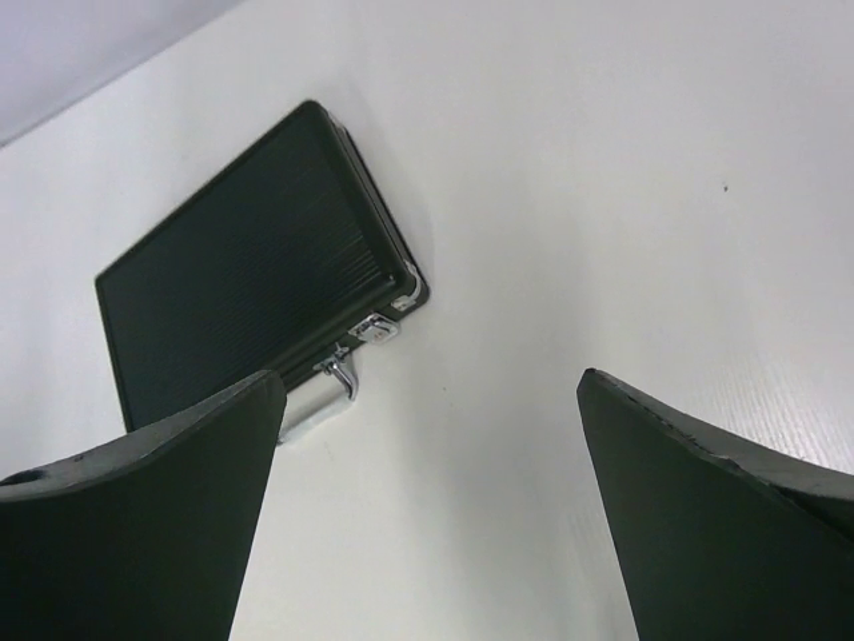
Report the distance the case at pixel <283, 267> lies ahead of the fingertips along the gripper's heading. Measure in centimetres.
~21.9 cm.
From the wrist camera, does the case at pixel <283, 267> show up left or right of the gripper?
Left.
